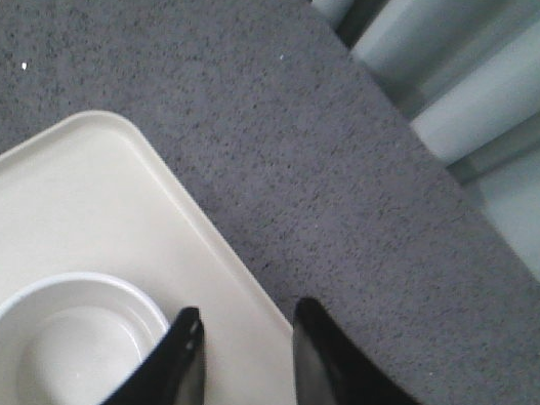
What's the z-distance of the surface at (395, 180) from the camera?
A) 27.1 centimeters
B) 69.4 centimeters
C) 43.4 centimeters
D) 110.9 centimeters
C)
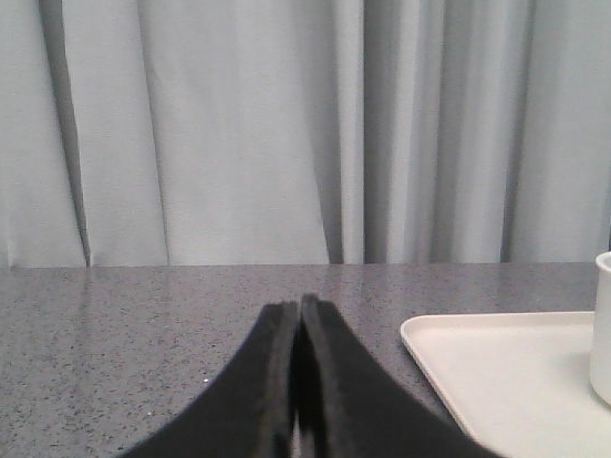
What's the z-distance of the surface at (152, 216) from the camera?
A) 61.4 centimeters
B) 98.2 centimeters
A)
